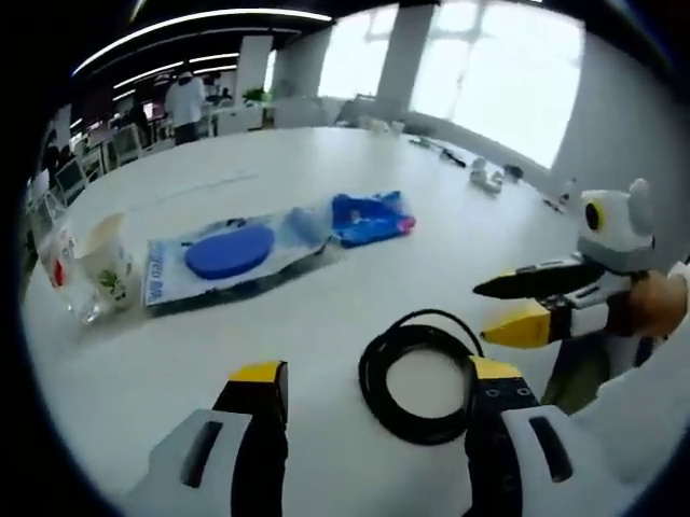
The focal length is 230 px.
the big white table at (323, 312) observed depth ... 20.0 cm
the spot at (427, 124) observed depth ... 219.9 cm
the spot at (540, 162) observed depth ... 142.5 cm
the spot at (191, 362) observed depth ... 13.0 cm
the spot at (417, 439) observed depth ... 12.3 cm
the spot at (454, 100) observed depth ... 183.2 cm
